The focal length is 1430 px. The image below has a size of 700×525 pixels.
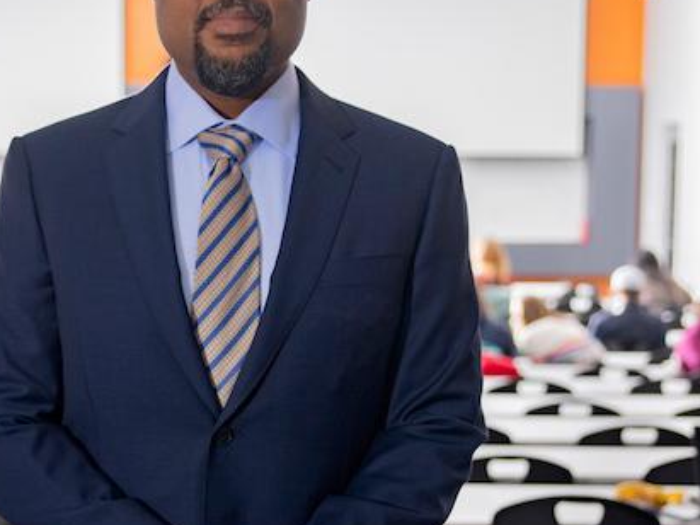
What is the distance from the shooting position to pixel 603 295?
15.3 metres

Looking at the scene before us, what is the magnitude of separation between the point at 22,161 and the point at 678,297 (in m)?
10.5

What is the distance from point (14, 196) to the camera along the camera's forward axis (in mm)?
1662

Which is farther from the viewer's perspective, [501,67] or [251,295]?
[501,67]

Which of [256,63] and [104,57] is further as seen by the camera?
[104,57]

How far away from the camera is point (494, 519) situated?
3.80m

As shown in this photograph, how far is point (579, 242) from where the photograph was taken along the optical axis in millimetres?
15155

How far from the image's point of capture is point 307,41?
14624 mm

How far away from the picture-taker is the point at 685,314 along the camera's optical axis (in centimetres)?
1055

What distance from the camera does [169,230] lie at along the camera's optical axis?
1.65 metres

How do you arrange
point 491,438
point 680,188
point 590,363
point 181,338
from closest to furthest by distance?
point 181,338 < point 491,438 < point 590,363 < point 680,188

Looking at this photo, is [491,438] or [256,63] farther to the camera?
[491,438]

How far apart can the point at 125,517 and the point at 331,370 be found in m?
0.28

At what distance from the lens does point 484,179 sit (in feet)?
49.1

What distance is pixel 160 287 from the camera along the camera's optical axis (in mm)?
1615

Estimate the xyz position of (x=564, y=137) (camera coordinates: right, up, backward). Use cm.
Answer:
(219, 128, -1481)

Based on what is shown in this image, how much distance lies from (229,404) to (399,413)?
0.69ft

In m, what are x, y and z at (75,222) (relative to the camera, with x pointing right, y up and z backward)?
(-0.32, 0.05, -1.64)

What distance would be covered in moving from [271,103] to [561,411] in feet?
15.4

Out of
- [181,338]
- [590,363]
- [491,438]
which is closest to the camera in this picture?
[181,338]

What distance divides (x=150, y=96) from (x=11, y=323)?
33cm

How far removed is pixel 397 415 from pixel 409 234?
21 centimetres

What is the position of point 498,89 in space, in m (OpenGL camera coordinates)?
(1.51, 1.76, -14.69)
